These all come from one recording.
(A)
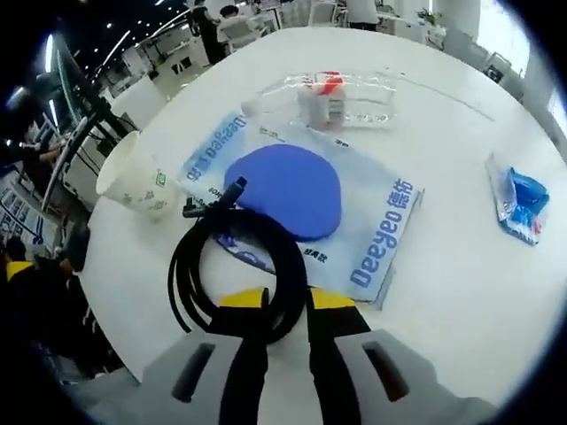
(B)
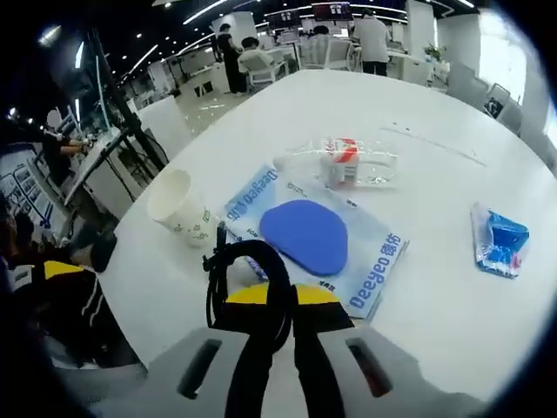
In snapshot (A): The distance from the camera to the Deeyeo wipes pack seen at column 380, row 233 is 112 millimeters.
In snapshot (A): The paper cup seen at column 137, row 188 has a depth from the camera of 123 millimeters.
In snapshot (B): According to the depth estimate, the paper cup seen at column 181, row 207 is 164 millimeters from the camera.
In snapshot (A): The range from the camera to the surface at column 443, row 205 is 126 millimeters.
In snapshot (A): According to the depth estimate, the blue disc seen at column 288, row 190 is 145 millimeters from the camera.
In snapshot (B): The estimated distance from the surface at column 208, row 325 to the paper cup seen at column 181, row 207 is 128 millimeters.
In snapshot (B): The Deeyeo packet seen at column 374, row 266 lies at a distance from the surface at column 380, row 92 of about 593 millimeters.
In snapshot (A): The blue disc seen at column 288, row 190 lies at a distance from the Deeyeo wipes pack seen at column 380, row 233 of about 75 millimeters.
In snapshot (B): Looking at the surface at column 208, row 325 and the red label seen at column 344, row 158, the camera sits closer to the surface at column 208, row 325.
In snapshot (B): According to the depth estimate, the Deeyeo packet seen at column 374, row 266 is 155 millimeters from the camera.
